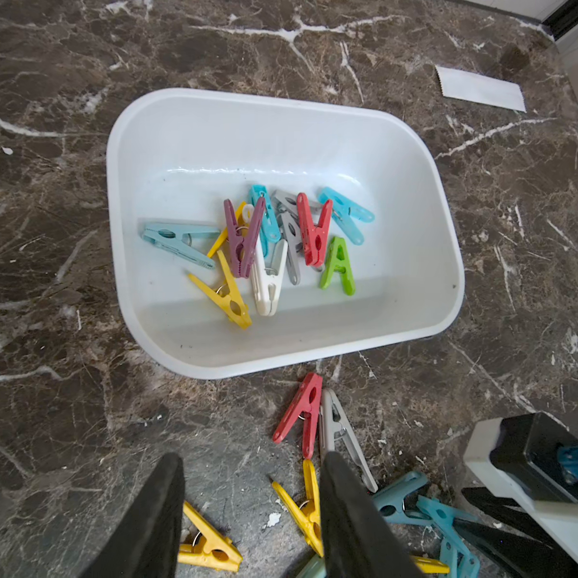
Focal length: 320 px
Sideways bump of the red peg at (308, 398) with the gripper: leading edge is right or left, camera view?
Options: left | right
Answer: right
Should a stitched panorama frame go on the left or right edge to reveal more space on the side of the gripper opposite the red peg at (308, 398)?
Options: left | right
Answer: left
